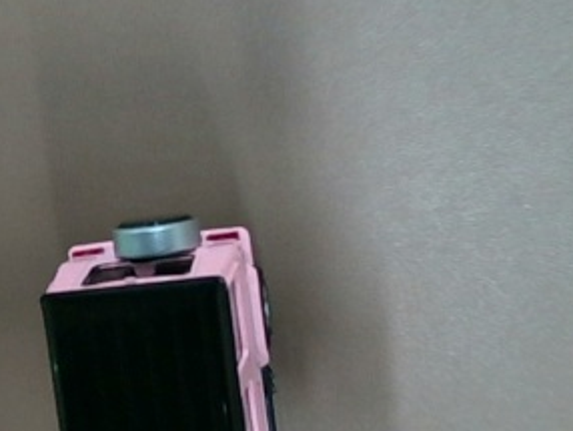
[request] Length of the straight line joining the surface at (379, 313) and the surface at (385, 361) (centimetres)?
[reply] roughly 1.3 centimetres
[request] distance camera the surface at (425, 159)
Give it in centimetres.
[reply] roughly 20.8 centimetres
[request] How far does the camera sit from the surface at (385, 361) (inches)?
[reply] roughly 8.4 inches
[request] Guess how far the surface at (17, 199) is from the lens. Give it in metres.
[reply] roughly 0.210 metres
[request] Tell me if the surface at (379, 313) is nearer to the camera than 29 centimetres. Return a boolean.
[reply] true
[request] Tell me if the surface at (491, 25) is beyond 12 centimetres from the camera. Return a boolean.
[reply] true
